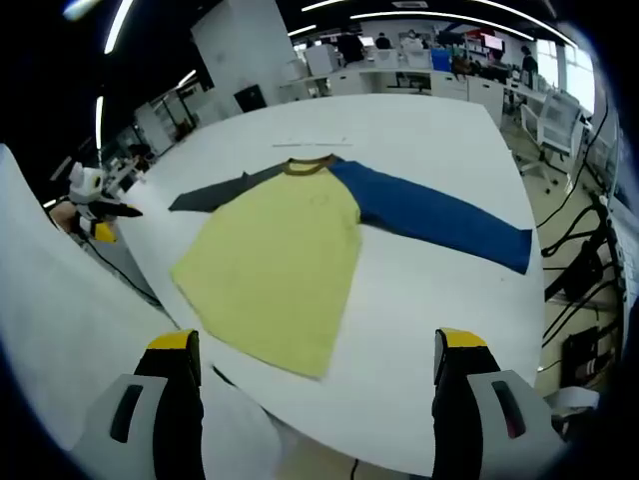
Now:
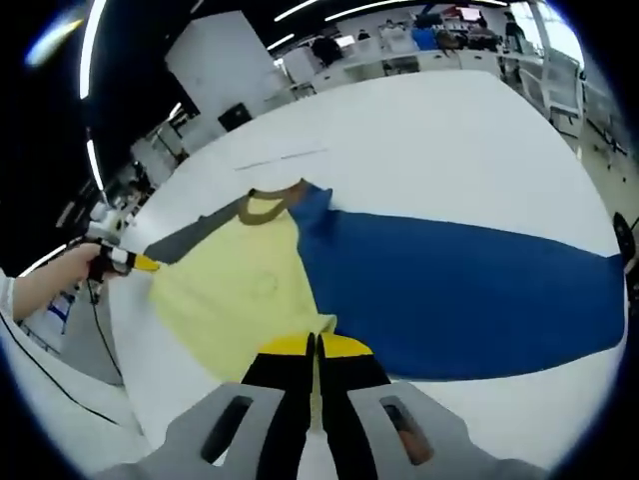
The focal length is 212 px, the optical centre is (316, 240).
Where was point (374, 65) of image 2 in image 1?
[389, 74]
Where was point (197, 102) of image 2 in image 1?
[213, 76]
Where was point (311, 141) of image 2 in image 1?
[336, 136]
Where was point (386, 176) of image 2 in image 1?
[386, 166]
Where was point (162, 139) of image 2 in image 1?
[166, 106]
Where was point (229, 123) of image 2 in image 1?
[243, 102]
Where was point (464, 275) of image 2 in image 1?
[419, 209]
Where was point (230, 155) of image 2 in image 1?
[260, 132]
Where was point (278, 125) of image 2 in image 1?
[304, 116]
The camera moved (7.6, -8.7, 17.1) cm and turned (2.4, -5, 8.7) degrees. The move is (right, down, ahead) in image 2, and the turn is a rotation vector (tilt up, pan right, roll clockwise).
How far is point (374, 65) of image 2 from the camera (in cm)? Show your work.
In image 1: (389, 74)
Lens distortion: too large to triangulate
Depth by eye ≈ 301.8 cm
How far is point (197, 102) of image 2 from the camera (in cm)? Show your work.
In image 1: (213, 76)
Lens distortion: too large to triangulate
Depth by eye ≈ 246.7 cm
